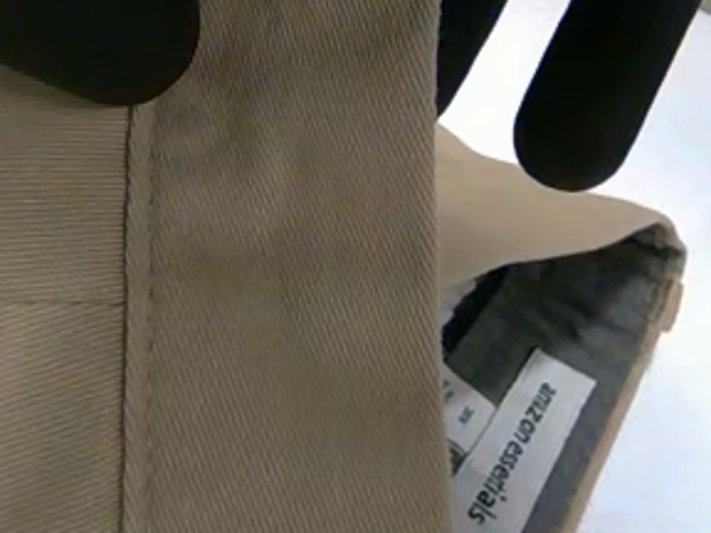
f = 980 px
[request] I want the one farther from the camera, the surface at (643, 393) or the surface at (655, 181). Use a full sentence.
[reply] From the camera's viewpoint, the farther of the surface at (643, 393) and the surface at (655, 181) is the surface at (655, 181).
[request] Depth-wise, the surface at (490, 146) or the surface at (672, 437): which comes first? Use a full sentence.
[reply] Measured from the camera, the closer of the surface at (490, 146) and the surface at (672, 437) is the surface at (672, 437).
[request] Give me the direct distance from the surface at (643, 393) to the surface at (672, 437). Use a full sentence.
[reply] The distance of the surface at (643, 393) from the surface at (672, 437) is about 1.5 centimeters.
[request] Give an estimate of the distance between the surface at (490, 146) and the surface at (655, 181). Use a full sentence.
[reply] In the real scene, the surface at (490, 146) and the surface at (655, 181) are separated by 7.0 centimeters, point to point.
